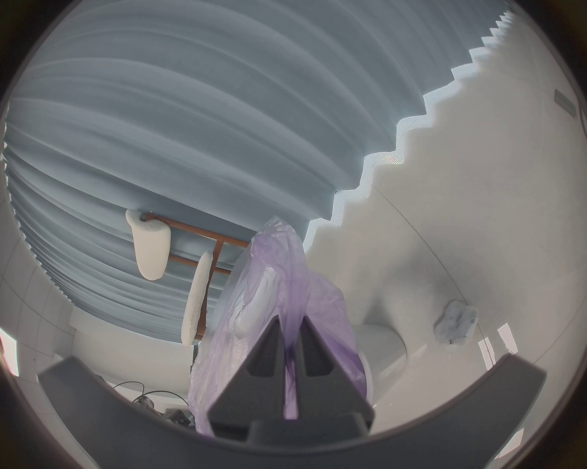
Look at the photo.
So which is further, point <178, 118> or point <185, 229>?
That's point <185, 229>.
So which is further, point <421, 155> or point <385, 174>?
That's point <385, 174>.
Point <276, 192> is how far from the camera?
Its depth is about 21.1 inches.
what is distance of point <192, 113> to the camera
About 14.1 inches from the camera.
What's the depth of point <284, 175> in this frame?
Its depth is about 20.6 inches.
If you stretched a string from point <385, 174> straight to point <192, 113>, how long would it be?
Somewhere around 26.6 inches.
